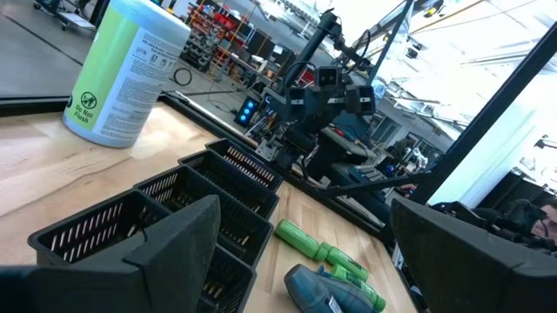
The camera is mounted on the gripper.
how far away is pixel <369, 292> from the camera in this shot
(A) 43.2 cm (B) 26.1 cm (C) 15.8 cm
A
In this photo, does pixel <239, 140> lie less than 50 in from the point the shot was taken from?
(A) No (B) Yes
B
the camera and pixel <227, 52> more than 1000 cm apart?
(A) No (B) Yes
A
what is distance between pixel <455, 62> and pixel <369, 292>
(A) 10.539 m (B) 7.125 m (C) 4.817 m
C
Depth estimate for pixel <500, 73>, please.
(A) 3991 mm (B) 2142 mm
A
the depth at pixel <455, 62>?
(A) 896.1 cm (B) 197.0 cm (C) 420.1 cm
C
